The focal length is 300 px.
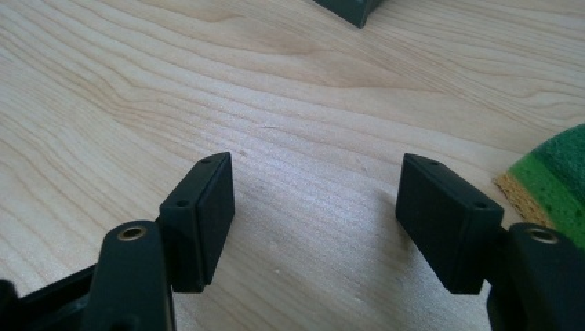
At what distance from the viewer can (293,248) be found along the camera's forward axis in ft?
0.328

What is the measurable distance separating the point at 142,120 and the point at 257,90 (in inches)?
1.97

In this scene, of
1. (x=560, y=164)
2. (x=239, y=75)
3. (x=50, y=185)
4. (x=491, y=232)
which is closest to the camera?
(x=491, y=232)

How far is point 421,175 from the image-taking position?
8.1 centimetres

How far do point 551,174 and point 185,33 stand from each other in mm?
162

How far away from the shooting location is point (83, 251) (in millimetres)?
100

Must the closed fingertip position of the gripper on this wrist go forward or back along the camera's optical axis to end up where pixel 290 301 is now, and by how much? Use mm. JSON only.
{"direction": "back", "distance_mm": 20}

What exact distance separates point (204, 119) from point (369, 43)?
0.089 m

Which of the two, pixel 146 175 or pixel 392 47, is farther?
pixel 392 47

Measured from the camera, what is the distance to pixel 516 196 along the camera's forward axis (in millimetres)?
105

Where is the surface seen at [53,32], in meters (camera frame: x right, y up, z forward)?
(-0.123, 0.068, 0.153)

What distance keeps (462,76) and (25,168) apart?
0.621 feet

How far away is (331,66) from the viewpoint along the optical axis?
0.462ft

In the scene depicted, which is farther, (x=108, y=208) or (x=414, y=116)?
(x=414, y=116)

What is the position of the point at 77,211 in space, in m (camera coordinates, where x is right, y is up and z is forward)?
(-0.077, -0.017, 0.106)

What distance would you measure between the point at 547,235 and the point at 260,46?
0.433ft

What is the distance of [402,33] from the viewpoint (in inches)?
6.03

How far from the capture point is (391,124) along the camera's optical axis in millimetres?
125

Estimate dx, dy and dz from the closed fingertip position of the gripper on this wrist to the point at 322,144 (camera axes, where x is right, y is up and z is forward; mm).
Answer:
(3, 15, 8)

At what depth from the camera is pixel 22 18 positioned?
15.9 cm

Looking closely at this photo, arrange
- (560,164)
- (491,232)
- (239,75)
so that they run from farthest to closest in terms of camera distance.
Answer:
1. (239,75)
2. (560,164)
3. (491,232)

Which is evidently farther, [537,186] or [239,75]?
[239,75]

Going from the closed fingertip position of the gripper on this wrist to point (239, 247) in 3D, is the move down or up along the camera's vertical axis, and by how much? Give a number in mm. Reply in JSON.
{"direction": "down", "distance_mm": 21}

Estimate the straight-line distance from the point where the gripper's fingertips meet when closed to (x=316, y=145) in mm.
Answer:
16

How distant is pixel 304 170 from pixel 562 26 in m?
0.162

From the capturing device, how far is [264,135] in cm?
12.2

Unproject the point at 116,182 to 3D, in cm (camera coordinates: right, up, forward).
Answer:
(-6.6, -0.7, 11.2)
